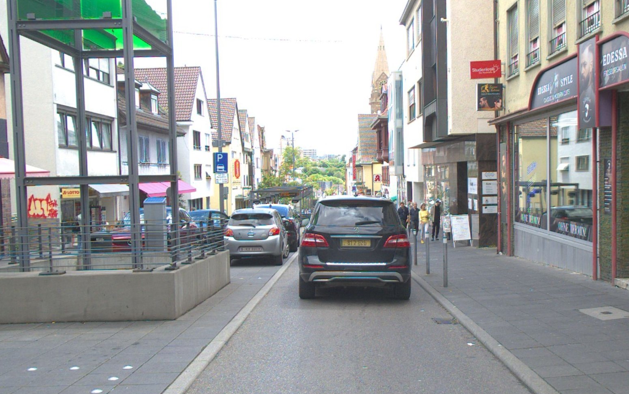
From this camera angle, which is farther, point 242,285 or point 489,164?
point 489,164

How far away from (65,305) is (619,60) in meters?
8.87

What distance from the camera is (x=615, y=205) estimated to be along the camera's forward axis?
10.7 metres

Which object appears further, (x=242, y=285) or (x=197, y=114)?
(x=197, y=114)

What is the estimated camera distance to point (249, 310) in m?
9.77

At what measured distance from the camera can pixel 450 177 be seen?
27161 millimetres

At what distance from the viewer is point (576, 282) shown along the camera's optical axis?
11487 millimetres

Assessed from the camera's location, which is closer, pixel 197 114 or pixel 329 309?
pixel 329 309

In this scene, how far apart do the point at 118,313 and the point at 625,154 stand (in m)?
8.28

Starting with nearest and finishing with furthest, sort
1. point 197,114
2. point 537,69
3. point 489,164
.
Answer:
point 537,69 < point 489,164 < point 197,114

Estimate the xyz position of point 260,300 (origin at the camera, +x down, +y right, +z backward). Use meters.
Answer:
(1.63, -0.88, -10.80)

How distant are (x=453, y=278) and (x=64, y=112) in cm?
2312

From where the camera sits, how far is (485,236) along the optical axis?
2181 cm

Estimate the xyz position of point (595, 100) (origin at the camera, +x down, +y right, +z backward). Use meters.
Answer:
(-1.57, 4.77, -10.87)

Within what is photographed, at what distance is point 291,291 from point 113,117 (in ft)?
89.4

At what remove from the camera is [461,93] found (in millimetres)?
21661

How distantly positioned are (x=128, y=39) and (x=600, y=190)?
330 inches

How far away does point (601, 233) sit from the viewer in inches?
457

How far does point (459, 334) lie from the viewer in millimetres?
7952

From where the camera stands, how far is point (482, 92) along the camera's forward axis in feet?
58.2

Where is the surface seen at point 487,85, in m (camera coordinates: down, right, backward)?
(-2.91, 4.73, -17.77)

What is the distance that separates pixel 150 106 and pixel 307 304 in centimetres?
3743

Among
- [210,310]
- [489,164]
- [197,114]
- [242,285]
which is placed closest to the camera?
[210,310]
